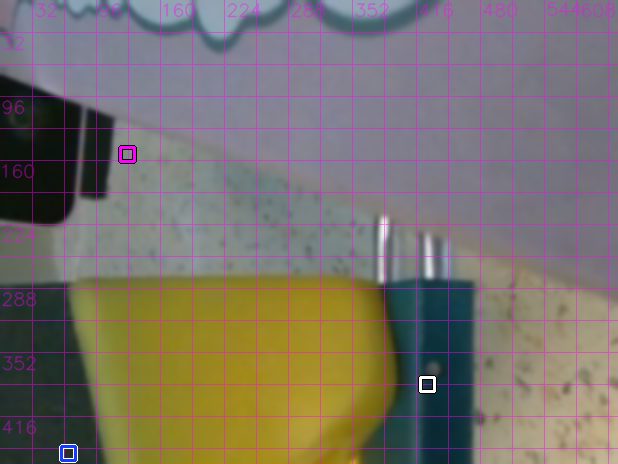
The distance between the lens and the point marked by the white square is 0.087 metres.
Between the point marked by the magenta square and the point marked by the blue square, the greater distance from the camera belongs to the point marked by the magenta square.
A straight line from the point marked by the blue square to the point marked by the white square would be 0.043 metres long.
